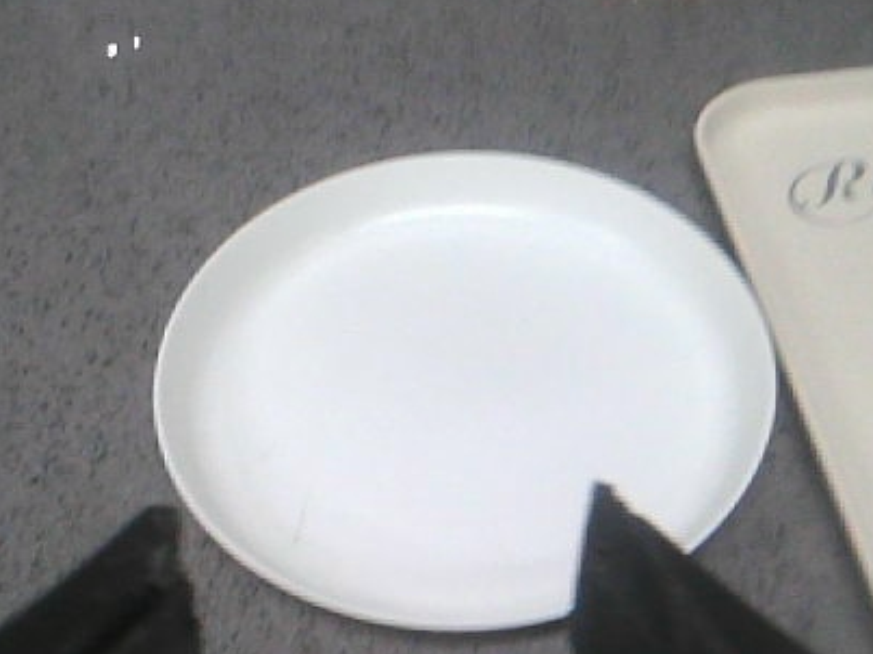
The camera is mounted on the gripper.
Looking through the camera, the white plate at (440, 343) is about 34.8 centimetres away.
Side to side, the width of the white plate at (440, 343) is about 18.1 centimetres.
